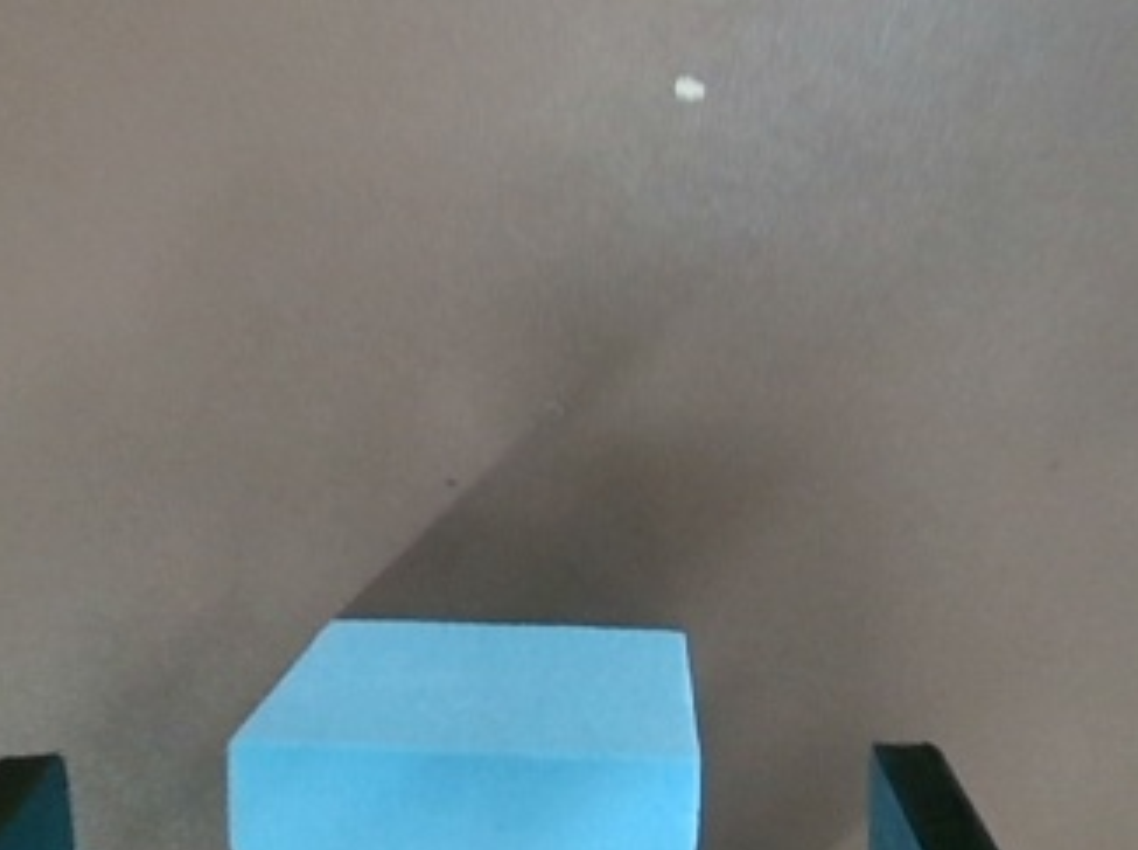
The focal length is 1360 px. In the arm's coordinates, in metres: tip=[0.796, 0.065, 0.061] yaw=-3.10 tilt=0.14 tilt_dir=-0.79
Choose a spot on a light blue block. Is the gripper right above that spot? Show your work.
Light blue block: pixel (463, 802)
Going straight down, the gripper lands at: (483, 744)
Gap right in the image ~ -0.002 m
Gap up in the image ~ -0.007 m
Image right, in the arm's axes = (cos(yaw), sin(yaw)) = (cos(-3.10), sin(-3.10)) = (-0.999, -0.042)
Image up, in the arm's axes = (-sin(yaw), cos(yaw)) = (0.042, -0.999)
Move = gap right * image right + gap up * image up = -0.002 * (-0.999, -0.042) + (-0.007) * (0.042, -0.999) = (0.002, 0.007) m
Goal = tip + move = (0.796, 0.065) + (0.002, 0.007) = (0.798, 0.072) m
Distance to move = sqrt(0.002**2 + 0.007**2) = 0.007 m
Lined up (within 0.02 m)? 0.007 < 0.02, so yes
